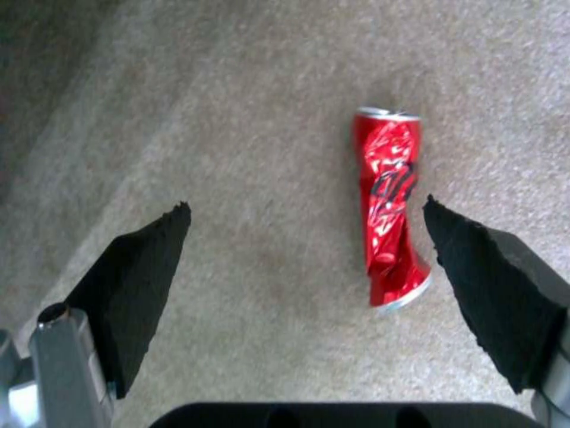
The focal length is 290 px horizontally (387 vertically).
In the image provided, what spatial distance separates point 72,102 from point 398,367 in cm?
42.8

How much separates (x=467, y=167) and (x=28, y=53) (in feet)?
1.646

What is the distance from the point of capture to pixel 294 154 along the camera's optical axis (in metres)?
0.276

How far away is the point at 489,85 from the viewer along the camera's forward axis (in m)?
0.229

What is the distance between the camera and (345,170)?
265 millimetres

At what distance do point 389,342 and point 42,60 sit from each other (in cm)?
46.8

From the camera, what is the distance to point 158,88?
311 millimetres

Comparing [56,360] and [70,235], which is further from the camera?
[70,235]

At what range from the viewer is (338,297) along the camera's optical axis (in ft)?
0.913

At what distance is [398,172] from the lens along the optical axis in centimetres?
21.3

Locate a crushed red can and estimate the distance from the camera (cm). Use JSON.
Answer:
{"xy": [389, 207], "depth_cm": 22.1}

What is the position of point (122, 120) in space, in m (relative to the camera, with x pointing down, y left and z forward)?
(-0.080, 0.185, 0.329)

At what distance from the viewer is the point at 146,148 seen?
32.2 centimetres

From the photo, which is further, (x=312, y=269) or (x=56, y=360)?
(x=312, y=269)

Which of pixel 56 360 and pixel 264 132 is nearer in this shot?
pixel 56 360

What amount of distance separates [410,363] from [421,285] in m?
0.085

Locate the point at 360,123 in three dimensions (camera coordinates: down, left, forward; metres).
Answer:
(-0.052, -0.057, 0.217)

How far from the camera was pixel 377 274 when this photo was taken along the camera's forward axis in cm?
23.1
